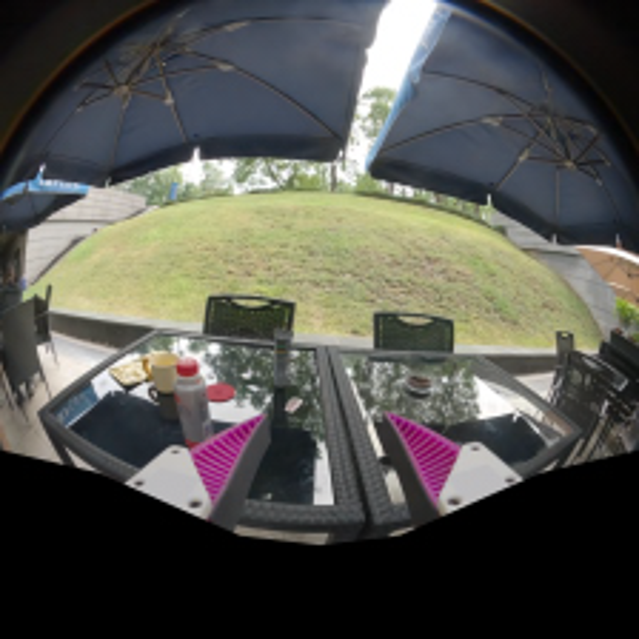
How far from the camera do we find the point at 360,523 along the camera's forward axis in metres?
0.25

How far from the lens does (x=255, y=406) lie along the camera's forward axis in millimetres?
556

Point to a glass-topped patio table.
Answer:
[315, 386]

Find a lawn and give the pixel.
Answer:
(329, 258)
